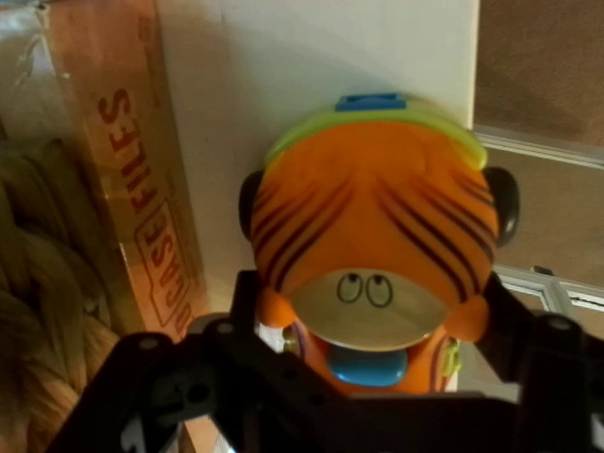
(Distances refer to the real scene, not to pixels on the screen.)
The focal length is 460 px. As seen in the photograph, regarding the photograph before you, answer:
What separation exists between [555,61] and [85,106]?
122.4 centimetres

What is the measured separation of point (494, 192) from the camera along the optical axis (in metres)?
0.16

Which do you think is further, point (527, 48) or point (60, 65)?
point (527, 48)

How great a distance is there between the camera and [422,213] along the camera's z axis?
13.2 centimetres

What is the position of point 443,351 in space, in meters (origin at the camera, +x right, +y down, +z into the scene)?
(0.048, 0.043, 0.161)

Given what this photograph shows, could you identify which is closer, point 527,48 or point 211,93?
point 211,93

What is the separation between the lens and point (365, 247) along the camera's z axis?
133 millimetres

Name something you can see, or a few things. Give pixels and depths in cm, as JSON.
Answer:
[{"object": "orange toy car", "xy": [375, 195], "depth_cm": 13.3}, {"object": "box", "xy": [128, 170], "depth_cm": 15.1}]

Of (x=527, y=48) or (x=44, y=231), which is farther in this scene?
(x=527, y=48)

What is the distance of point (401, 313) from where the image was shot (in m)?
0.13

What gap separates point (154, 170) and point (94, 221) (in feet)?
0.14

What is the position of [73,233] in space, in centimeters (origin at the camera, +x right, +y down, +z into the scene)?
(-6.4, 0.2, 12.6)

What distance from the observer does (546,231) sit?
1.16m

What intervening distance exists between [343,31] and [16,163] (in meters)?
0.11

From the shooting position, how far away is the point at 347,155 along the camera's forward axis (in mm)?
138

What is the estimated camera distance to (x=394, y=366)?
16.0 centimetres

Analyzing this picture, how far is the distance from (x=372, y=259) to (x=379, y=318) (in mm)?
17

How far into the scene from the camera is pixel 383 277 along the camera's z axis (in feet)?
0.43
